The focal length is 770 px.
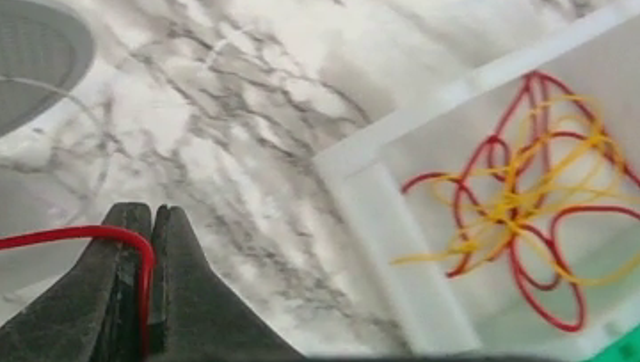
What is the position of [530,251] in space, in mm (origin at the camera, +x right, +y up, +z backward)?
(102, -34, -411)

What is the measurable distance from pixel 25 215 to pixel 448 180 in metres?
0.205

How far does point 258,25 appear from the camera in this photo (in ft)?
1.272

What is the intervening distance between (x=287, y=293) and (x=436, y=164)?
103 mm

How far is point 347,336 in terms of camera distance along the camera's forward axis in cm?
37.6

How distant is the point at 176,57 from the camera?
1.210 ft

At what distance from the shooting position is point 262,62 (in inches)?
15.16

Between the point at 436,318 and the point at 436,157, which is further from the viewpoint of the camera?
the point at 436,157

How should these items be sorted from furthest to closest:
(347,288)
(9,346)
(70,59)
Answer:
(347,288)
(70,59)
(9,346)

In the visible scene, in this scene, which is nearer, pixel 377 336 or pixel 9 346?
pixel 9 346

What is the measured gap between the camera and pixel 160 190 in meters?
0.354

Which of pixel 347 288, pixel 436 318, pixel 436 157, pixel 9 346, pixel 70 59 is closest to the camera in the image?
pixel 9 346

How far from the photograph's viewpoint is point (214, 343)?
8.2 centimetres

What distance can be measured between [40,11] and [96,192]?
166mm

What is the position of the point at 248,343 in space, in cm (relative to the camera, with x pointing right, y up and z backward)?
(-0.8, -1.7, -8.2)

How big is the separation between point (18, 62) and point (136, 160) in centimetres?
15.1

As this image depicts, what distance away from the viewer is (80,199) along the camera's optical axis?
13.37 inches

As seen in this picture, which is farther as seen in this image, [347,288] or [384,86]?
[384,86]

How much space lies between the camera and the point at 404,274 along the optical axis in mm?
351

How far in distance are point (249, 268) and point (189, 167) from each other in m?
0.055

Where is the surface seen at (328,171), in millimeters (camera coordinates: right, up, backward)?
(2, 5, -353)

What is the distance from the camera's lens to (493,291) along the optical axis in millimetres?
404

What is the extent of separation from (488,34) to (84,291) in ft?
1.230
